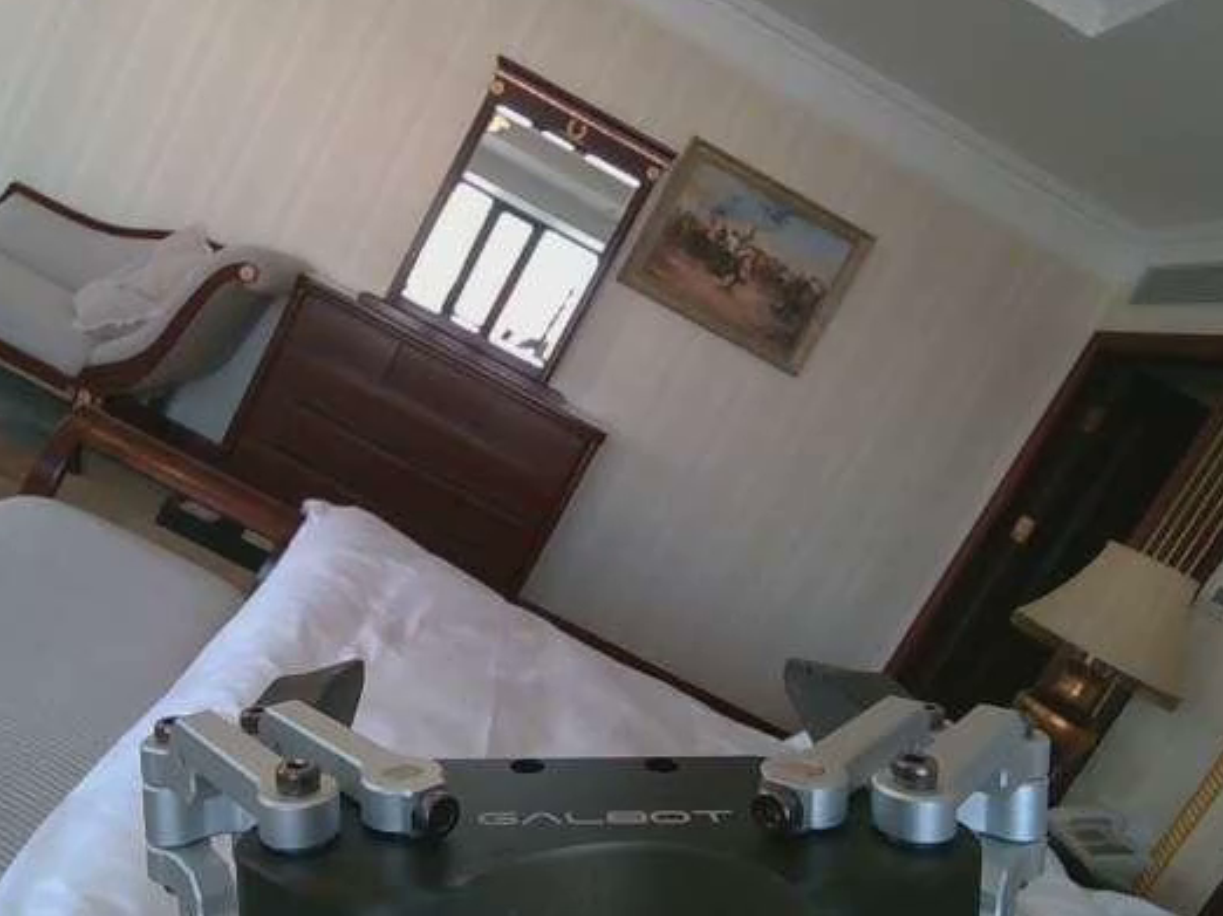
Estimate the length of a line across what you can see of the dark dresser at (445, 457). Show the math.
Real size: about 113.2 cm
Edge pixels: (257, 366), (561, 513)
Size in pixels = sqrt((561 - 257)^2 + (513 - 366)^2) = 338 px
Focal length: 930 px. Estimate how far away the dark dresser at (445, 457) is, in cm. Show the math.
Distance from the camera = focal length * real size / size in pixels = 930 * 113.2 / 338 = 311.5 cm
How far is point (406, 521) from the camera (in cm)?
316.7
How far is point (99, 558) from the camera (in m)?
1.458
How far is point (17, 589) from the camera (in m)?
1.258
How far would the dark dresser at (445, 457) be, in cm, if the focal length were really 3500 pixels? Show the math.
Distance from the camera = focal length * real size / size in pixels = 3500 * 113.2 / 338 = 1172.2 cm
